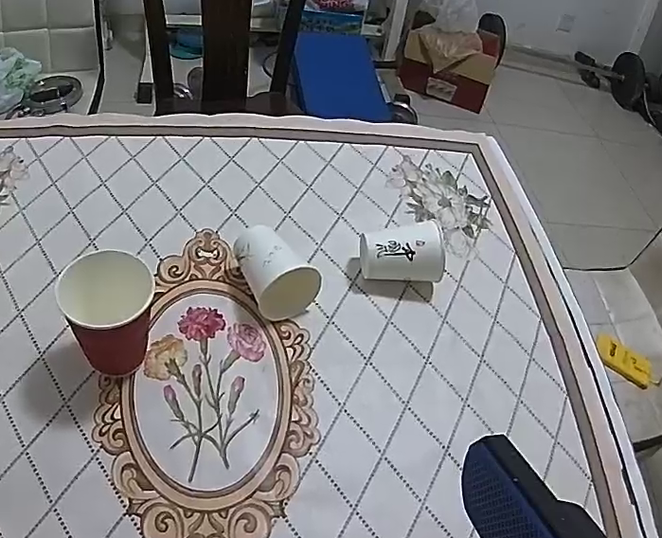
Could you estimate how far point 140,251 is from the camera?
65.3cm

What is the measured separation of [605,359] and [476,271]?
51.5 cm

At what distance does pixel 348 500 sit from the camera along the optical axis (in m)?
0.510

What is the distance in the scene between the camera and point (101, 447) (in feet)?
1.618

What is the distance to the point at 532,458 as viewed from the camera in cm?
57.2

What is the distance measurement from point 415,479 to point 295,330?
20.4cm

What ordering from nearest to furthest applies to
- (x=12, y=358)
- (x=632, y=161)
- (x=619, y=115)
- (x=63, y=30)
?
(x=12, y=358) < (x=63, y=30) < (x=632, y=161) < (x=619, y=115)

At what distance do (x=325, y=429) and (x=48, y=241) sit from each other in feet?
1.281

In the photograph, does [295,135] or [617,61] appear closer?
[295,135]

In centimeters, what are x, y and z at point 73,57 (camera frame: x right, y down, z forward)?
(-67.0, -57.6, 138.2)

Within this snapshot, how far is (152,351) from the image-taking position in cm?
57.2

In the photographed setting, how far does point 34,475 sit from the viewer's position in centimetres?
46.0

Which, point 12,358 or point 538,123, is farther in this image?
point 538,123

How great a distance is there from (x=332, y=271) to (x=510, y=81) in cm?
236.5

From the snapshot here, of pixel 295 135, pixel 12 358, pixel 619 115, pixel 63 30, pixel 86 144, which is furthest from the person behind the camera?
pixel 619 115

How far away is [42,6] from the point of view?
4.203 ft

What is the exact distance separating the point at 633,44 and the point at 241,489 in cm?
326.3

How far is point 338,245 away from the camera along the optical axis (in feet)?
2.351

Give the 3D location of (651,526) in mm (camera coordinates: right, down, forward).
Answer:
(371, 277, 537)

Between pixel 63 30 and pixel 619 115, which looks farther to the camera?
pixel 619 115

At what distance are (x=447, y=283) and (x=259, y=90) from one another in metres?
1.428

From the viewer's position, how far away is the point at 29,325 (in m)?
0.560

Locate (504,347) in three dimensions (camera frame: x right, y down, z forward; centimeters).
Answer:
(20.5, 9.0, 66.2)
